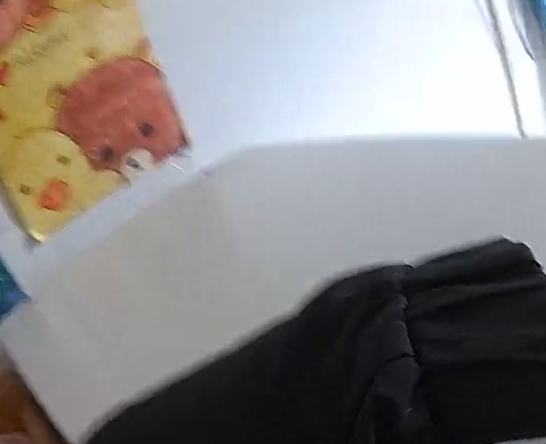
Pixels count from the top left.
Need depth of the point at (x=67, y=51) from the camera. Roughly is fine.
577 mm
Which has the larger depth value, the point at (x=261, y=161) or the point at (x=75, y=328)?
the point at (x=261, y=161)
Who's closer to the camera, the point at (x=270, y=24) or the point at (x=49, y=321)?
the point at (x=49, y=321)
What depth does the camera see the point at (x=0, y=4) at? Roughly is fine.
515 mm
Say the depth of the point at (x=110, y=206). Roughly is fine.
627 mm
